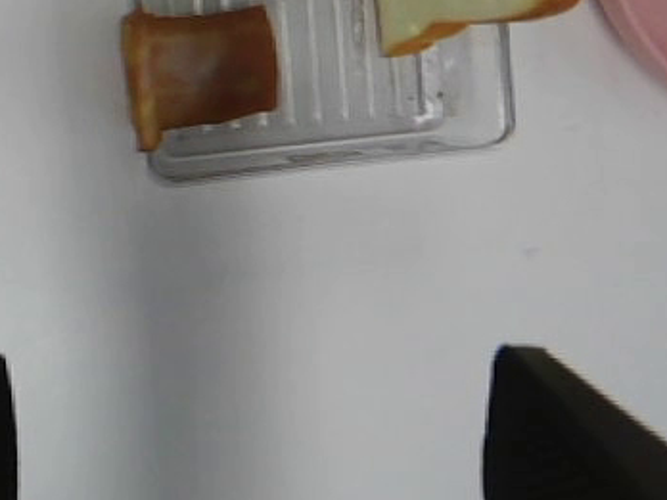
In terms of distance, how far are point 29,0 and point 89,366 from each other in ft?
0.465

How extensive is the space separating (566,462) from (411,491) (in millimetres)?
314

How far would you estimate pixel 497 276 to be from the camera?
40.4cm

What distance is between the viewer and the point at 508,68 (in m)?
0.395

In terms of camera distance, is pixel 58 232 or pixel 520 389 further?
pixel 58 232

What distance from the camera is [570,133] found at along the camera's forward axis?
40.5 cm

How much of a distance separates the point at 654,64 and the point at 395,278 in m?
0.132

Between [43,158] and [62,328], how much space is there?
0.066 metres

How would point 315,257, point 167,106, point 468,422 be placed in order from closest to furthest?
point 167,106
point 315,257
point 468,422

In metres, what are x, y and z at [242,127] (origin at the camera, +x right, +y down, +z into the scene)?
(-0.036, -0.048, 0.367)

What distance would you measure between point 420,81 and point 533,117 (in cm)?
5.2

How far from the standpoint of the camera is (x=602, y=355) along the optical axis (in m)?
0.420

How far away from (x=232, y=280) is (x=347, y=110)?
0.270 ft

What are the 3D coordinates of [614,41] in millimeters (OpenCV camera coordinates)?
(118, -88, 406)

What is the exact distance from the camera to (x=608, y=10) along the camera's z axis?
38.7cm

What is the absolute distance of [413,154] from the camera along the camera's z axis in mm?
389

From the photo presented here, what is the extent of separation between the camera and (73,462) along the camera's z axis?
0.366 meters

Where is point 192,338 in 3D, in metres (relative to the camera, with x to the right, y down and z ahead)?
(-0.056, 0.035, 0.373)

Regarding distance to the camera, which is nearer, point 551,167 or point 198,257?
point 198,257

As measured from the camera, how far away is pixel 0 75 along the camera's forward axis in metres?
0.343

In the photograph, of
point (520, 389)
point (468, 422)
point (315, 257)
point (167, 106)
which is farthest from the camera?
point (468, 422)

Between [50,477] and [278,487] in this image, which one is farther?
[278,487]

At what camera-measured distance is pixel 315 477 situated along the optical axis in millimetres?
393
